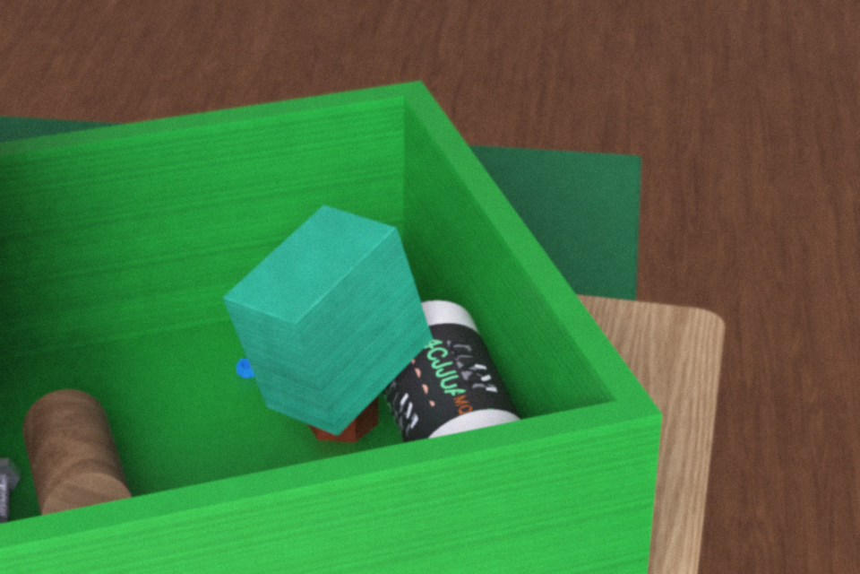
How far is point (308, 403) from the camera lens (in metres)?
0.83

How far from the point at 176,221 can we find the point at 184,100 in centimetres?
203.8

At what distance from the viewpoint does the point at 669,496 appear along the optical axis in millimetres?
915

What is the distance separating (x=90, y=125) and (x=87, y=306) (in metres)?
0.25

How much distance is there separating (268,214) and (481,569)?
0.29m

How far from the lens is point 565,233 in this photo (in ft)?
3.66

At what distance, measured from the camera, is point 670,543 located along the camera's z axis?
2.910ft

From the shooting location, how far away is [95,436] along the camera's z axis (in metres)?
0.86

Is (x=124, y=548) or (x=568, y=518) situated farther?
(x=568, y=518)

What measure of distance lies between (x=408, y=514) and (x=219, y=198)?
28.7 centimetres

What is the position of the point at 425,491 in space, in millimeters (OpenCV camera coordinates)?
(-2, 78, 750)

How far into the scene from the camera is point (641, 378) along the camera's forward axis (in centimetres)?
99.4

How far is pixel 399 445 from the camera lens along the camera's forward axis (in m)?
0.75

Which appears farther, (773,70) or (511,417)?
(773,70)

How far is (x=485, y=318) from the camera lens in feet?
3.03

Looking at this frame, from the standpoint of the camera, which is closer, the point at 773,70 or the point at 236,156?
the point at 236,156

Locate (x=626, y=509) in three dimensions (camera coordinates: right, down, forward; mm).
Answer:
(80, 90, 791)
